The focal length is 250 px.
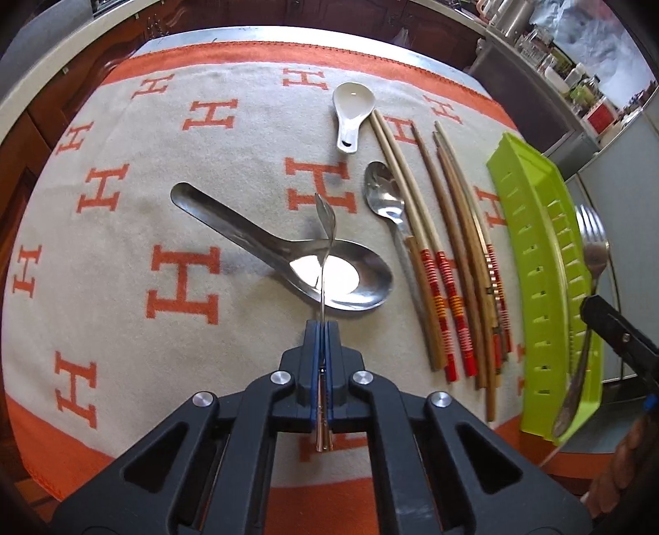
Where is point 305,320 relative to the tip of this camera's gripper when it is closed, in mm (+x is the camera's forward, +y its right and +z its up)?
(4, -9, 1)

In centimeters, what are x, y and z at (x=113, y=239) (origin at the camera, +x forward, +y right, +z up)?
(12.6, -14.0, 1.3)

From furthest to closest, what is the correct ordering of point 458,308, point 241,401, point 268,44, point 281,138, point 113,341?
point 268,44, point 281,138, point 458,308, point 113,341, point 241,401

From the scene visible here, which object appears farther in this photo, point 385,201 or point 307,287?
point 385,201

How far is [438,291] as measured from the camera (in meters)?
0.15

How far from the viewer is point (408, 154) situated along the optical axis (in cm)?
20.0

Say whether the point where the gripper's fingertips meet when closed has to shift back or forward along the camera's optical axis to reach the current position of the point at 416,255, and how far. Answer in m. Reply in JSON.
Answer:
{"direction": "forward", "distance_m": 0.028}

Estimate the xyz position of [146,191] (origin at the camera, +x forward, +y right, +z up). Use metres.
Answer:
(0.142, -0.124, 0.047)

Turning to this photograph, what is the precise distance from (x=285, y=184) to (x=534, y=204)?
209 mm

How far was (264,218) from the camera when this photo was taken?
0.15 meters

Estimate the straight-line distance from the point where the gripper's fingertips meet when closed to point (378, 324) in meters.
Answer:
0.04

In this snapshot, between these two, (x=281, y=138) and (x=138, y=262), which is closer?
(x=138, y=262)

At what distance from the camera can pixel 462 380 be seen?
137 millimetres

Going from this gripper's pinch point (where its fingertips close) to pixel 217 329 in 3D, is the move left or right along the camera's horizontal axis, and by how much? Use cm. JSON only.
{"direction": "left", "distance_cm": 5.6}

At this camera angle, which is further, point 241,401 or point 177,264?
point 177,264

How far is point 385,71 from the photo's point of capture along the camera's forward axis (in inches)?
10.28

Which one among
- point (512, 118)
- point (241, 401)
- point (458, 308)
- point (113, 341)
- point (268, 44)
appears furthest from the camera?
point (512, 118)

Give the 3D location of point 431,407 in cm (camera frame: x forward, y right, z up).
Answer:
(6.0, 3.2, -4.4)

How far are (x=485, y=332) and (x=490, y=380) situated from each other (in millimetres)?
37

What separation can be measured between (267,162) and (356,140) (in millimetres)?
64

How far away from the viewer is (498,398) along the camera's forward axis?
0.14 meters

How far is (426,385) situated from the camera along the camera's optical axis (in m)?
0.13

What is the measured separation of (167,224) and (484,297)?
22.4 cm

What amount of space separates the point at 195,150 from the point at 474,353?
0.25 m

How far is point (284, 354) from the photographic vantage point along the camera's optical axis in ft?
0.30

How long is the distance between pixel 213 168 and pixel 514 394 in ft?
0.95

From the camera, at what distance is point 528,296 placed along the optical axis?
0.534 feet
